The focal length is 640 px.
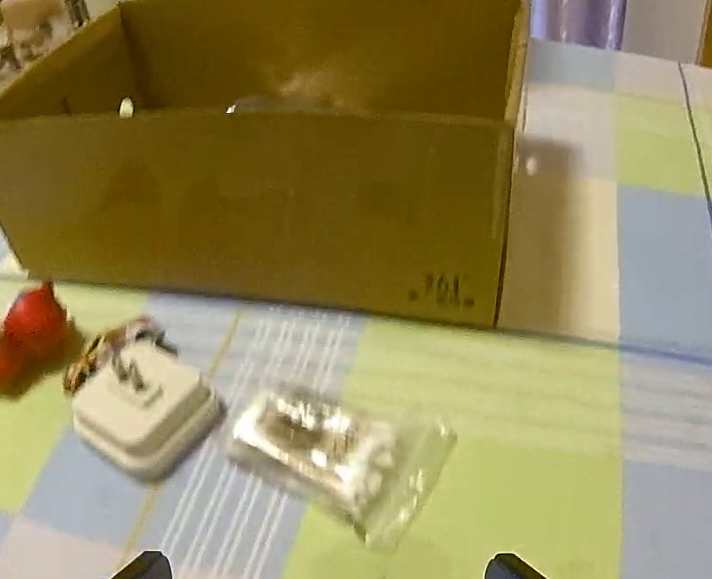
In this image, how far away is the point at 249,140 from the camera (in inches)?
12.37

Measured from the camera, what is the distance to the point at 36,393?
35.6 cm

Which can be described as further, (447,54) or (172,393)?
(447,54)

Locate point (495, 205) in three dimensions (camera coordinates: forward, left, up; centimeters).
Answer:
(30.7, -6.6, 4.2)

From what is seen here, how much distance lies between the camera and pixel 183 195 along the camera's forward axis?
1.143 feet

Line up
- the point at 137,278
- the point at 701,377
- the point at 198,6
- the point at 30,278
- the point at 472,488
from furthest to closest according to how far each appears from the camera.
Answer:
the point at 198,6 > the point at 30,278 > the point at 137,278 > the point at 701,377 > the point at 472,488

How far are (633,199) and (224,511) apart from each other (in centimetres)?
35.9

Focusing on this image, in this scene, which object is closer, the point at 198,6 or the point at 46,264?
the point at 46,264

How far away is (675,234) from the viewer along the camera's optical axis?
16.65 inches

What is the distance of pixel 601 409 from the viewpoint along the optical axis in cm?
32.0

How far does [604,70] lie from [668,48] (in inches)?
11.92

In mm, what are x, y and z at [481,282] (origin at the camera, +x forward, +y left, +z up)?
(344, -67, 5)

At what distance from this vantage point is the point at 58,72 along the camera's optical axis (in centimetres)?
44.0

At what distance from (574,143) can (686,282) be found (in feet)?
0.574

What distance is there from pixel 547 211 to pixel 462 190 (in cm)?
16.4

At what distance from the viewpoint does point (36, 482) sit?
0.306 metres

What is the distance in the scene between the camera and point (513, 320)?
370mm

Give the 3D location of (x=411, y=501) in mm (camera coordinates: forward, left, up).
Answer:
(289, -26, -96)

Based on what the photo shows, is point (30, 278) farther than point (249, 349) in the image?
Yes

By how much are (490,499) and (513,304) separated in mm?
133

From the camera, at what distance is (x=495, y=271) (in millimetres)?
336

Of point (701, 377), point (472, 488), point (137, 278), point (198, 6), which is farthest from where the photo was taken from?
point (198, 6)

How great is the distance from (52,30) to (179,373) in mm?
500
